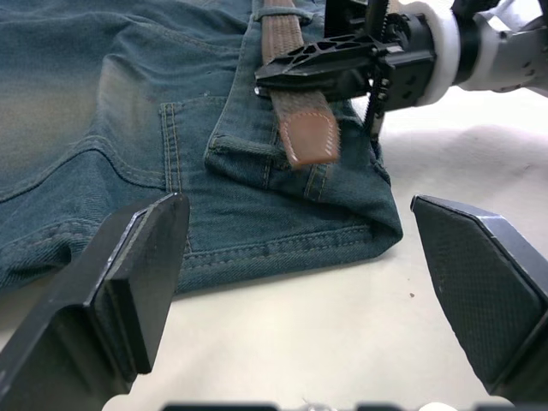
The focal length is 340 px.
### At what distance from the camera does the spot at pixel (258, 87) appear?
Approximately 22.3 cm

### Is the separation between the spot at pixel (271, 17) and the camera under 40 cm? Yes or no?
Yes

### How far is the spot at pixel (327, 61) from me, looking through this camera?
Approximately 20.1 cm

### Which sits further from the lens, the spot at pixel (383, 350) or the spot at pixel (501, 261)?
The spot at pixel (383, 350)

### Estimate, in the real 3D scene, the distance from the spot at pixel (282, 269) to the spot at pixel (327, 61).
Approximately 12.6 cm

